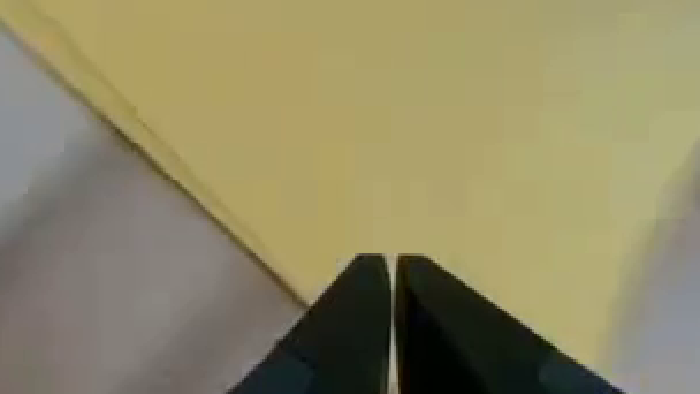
**Depth reading at point 583,321? Use a full sentence.**
By my estimate, point 583,321 is 27.0 cm from the camera.

**What's the distance from my viewpoint to point 590,254? Use a full sentence.**
The camera is separated from point 590,254 by 27.8 cm.

**How far into the scene is point 512,14, counting from the camera? Use a full sentence.**
Looking through the camera, point 512,14 is about 28.3 cm away.

**What's the z-distance of point 90,187 from the camera? Use a full sentence.**
The camera is separated from point 90,187 by 19.2 cm.

**Can you tell me which is farther away, point 28,215 or point 245,167? Use a full sentence.**
Of point 28,215 and point 245,167, the one farther from the camera is point 245,167.

